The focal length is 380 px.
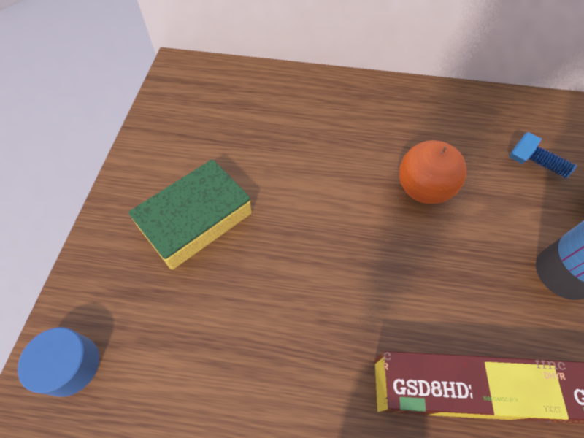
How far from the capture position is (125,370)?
0.356 meters

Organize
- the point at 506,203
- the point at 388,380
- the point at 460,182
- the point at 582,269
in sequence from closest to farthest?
the point at 388,380
the point at 582,269
the point at 460,182
the point at 506,203

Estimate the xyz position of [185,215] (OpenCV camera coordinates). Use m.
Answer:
(-0.111, -0.003, 0.400)

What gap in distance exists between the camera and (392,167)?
1.564 feet

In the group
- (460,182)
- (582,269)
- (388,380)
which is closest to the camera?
(388,380)

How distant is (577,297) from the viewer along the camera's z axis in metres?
0.388

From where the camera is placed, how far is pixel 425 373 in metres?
0.320

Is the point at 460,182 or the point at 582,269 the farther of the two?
the point at 460,182

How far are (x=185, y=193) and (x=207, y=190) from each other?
0.077 ft

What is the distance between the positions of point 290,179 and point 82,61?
6.100ft

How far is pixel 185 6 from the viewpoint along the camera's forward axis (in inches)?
20.63

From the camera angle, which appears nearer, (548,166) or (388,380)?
(388,380)

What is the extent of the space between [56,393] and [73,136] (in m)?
1.562

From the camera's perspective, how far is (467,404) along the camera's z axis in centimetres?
30.8

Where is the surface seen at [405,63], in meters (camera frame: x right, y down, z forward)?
(0.162, -0.223, 0.550)

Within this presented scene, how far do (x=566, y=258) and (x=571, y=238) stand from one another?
0.067 ft

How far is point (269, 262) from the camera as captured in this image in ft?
1.349

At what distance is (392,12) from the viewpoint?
490 mm

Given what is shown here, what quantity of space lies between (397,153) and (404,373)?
273mm

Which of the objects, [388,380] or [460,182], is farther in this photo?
[460,182]

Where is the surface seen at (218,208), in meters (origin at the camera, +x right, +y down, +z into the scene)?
(-0.077, -0.011, 0.405)

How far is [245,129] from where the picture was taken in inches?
19.88

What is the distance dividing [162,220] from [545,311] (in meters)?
0.401
